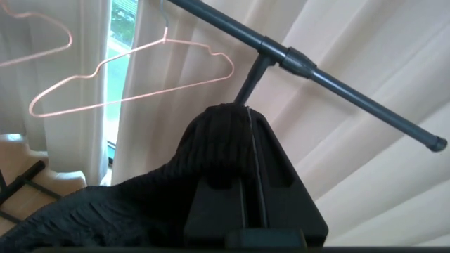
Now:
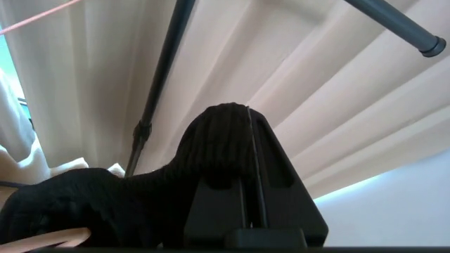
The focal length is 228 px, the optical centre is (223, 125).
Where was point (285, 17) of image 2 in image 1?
[324, 106]
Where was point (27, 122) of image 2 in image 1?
[106, 160]
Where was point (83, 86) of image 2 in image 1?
[156, 138]
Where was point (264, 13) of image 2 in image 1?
[305, 102]
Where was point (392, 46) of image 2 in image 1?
hidden
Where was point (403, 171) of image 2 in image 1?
out of view
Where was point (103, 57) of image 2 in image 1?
[177, 119]
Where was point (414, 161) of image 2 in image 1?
out of view
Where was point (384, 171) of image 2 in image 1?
out of view
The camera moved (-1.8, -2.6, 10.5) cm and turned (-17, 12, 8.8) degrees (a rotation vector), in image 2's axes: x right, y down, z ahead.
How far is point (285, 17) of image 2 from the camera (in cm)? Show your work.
Match in image 1: (324, 106)
Lens distortion: small
Corrected for the turn = (324, 106) rotated by (17, -12, -8.8) degrees = (267, 26)
Disparity in x = 267 - 285 = -18 px
Pixels from centre = 267 - 223 = 44 px
Depth = (focal length * move right - pixels from centre * move ahead) / disparity = (228 * (-1.8) - 44 * 10.5) / (-18) = (-410.4 - 462) / (-18) = -872.4 / (-18) = 48.5 cm
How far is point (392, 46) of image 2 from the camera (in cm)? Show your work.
Match in image 1: hidden, so can't triangulate
Depth: about 53.6 cm
